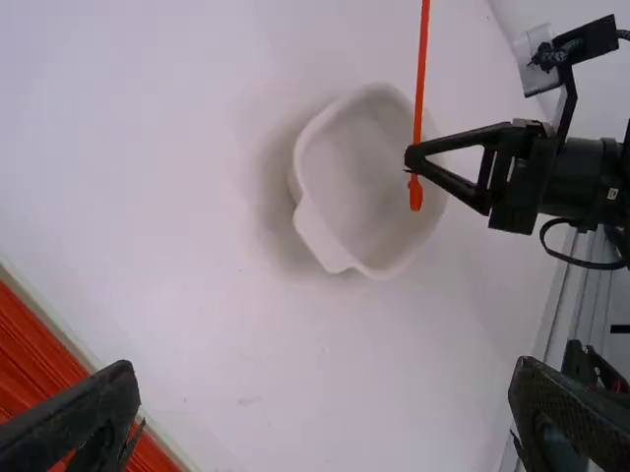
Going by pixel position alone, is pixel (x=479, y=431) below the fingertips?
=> yes
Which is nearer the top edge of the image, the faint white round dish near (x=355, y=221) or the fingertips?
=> the faint white round dish near (x=355, y=221)
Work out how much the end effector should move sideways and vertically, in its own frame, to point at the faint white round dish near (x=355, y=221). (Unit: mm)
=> right 30 mm, down 71 mm
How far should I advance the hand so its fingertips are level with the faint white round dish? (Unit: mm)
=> 261 mm
